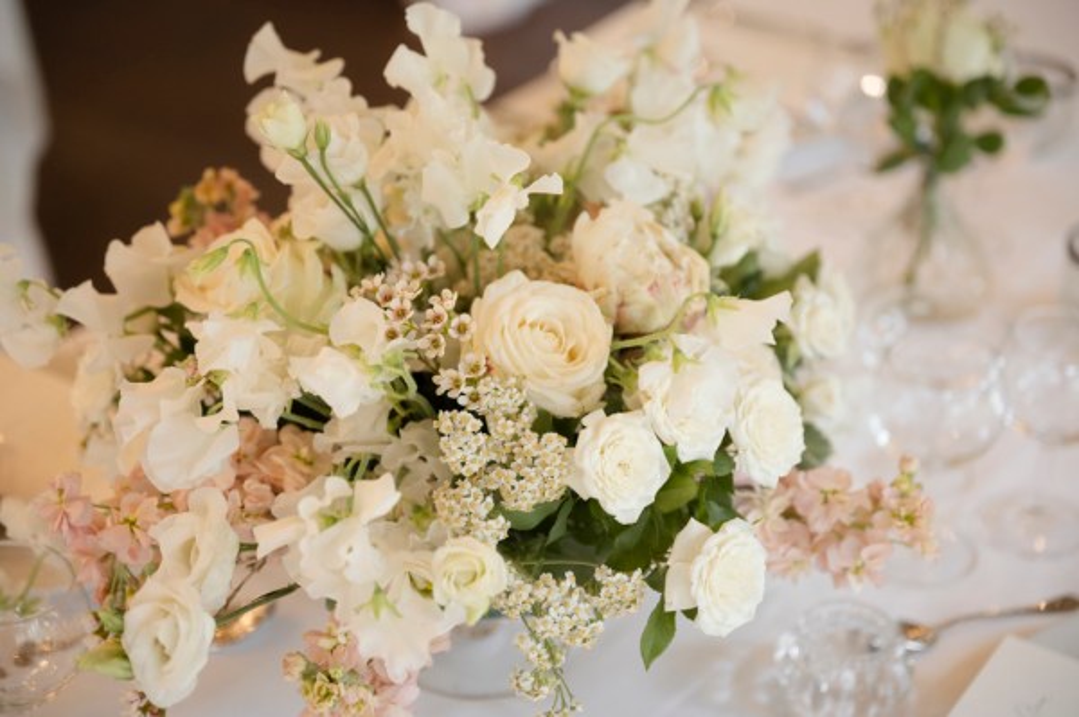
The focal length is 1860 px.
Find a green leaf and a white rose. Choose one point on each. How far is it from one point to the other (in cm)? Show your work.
Green leaf: at (657, 635), depth ~ 93.1 cm
White rose: at (545, 340), depth ~ 88.9 cm
Gap across the image ~ 15.7 cm
Depth gap = 93.1 - 88.9 = 4.2 cm
Total distance = sqrt(gap across the image**2 + depth gap**2) = sqrt(15.7**2 + 4.2**2) = 16.3 cm
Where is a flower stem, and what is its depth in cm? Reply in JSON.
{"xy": [256, 604], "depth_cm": 91.8}
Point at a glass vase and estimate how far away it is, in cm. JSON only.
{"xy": [928, 257], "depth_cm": 138.6}
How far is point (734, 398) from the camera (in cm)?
91.3
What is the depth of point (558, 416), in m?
0.912
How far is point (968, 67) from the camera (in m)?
1.329
